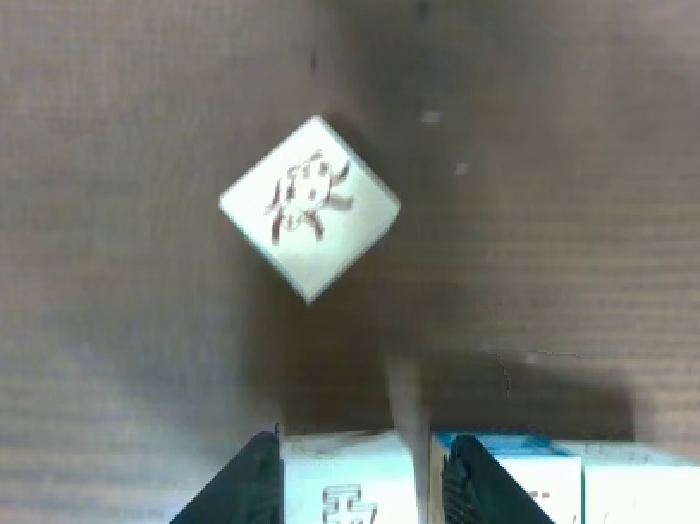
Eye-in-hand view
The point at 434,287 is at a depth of 16 cm.
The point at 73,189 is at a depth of 16 cm.
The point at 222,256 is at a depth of 16 cm.
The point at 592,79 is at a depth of 17 cm.
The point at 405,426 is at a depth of 15 cm.
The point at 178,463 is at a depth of 15 cm.
